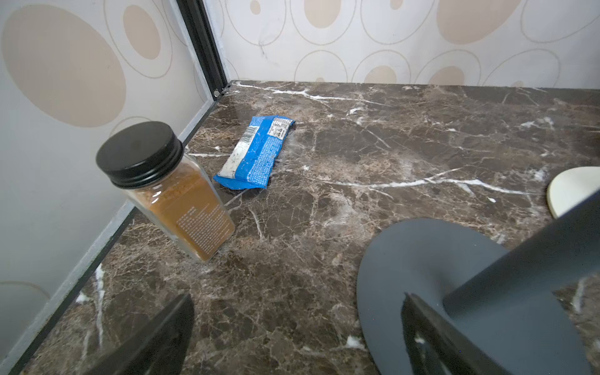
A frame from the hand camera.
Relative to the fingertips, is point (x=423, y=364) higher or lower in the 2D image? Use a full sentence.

In the 2D image, point (x=423, y=364) appears lower than the fingertips.

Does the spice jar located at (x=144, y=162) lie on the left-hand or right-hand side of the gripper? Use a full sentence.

From the hand's current position, the spice jar located at (x=144, y=162) is to the left.

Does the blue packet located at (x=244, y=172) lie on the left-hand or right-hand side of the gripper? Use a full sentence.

From the hand's current position, the blue packet located at (x=244, y=172) is to the left.

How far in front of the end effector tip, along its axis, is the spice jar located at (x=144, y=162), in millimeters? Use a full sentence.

The forward offset of the spice jar located at (x=144, y=162) from the gripper's fingertips along the approach axis is 44 mm.

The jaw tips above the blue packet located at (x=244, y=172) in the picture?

No.

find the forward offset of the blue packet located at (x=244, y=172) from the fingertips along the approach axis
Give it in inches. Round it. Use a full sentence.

The blue packet located at (x=244, y=172) lies ahead of the gripper tips, along the gripper axis, by 6 in.

